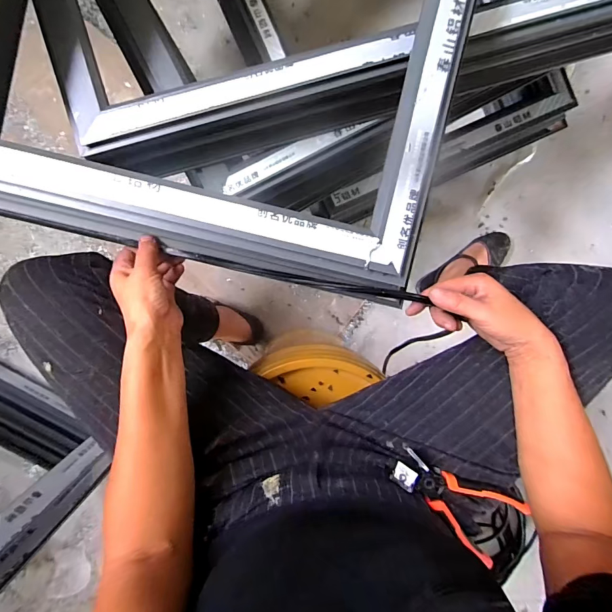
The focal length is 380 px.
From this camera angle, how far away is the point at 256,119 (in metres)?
0.492

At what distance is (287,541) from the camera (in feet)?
1.148

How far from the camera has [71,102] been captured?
1.454 ft

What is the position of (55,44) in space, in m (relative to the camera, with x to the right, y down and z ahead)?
(-0.293, -0.306, 0.448)

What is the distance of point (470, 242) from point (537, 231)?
7.01 inches

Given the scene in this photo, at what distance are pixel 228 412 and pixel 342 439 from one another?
147 millimetres

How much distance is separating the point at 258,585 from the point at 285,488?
9.4 cm

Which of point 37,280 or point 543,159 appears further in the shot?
point 543,159

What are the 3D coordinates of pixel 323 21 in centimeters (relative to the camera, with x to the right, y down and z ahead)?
(4.2, -66.4, 89.3)

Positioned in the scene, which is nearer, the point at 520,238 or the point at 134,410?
the point at 134,410

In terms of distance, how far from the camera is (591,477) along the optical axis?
15.24 inches

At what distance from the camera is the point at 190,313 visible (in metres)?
0.680

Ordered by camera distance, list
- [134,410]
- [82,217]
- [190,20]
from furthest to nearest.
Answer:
[190,20] > [82,217] > [134,410]

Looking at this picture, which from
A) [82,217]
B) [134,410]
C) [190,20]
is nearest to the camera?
[134,410]

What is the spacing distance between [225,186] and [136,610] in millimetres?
463

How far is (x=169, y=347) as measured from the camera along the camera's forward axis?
1.315 ft

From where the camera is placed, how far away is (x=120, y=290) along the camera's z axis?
1.328ft

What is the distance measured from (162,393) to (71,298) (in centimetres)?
17.7

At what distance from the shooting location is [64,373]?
434 mm

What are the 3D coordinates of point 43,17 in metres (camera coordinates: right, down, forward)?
(-0.302, -0.330, 0.439)

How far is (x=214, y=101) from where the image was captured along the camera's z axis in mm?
449

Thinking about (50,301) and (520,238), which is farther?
(520,238)

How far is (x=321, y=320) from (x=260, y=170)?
46.0 centimetres
